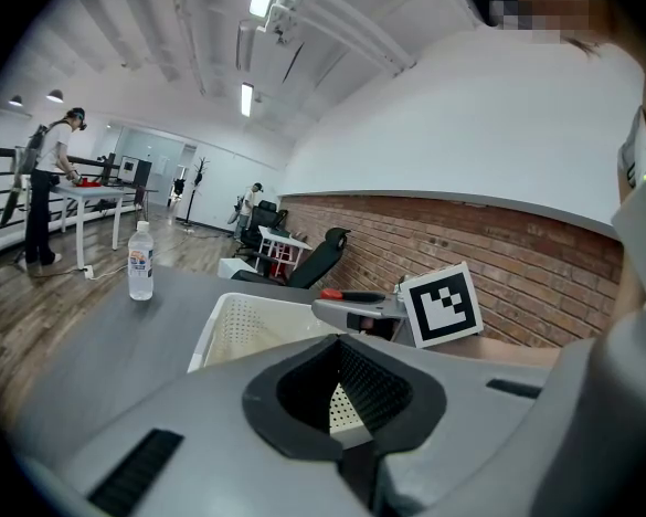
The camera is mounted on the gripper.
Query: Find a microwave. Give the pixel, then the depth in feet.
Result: not in view
